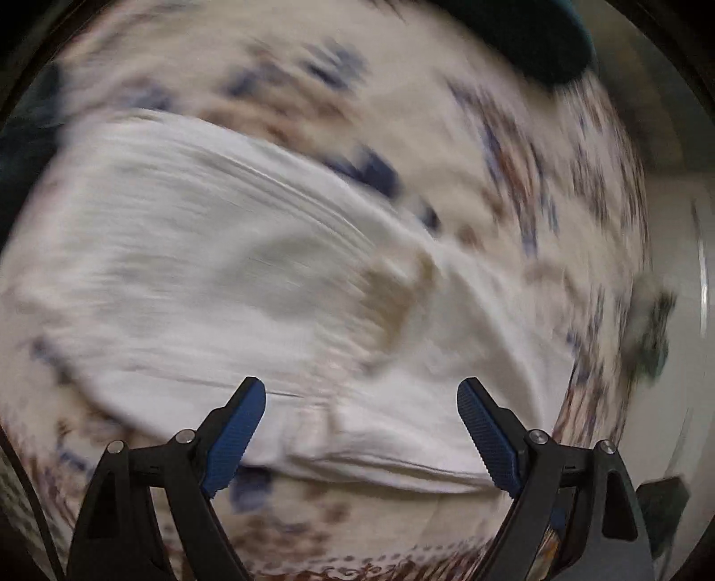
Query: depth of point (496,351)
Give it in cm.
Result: 22.0 centimeters
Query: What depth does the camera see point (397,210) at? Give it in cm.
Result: 20.5 centimeters
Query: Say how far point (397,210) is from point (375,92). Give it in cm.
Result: 12.1 centimeters
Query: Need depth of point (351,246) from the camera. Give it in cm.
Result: 16.5 centimeters
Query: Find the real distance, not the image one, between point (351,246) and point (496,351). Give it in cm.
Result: 15.9 centimeters
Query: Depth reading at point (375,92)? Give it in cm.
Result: 19.6 centimeters
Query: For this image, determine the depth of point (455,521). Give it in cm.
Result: 23.6 centimeters
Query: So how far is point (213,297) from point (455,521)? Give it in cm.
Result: 34.5 centimeters
